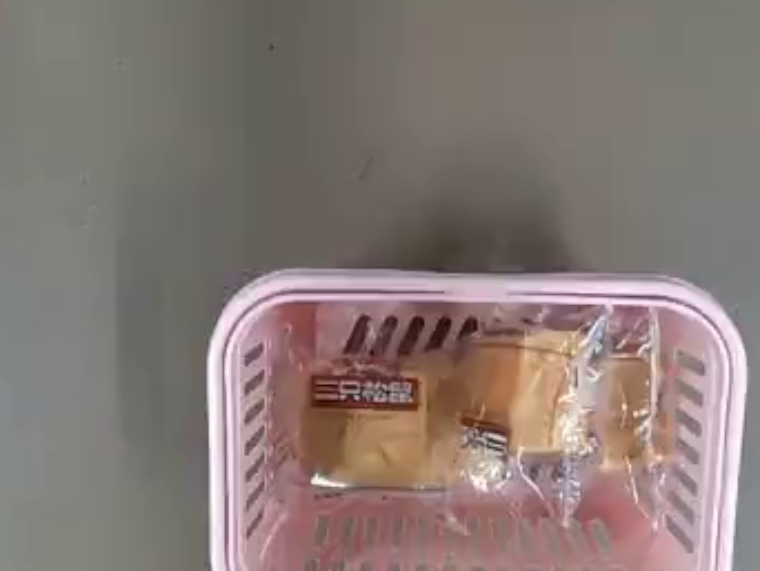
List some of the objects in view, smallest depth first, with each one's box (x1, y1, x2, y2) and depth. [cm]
packaged bread: [444, 329, 587, 455], 47.0 cm
packaged bread: [596, 353, 656, 469], 48.8 cm
packaged bread: [302, 360, 442, 489], 50.6 cm

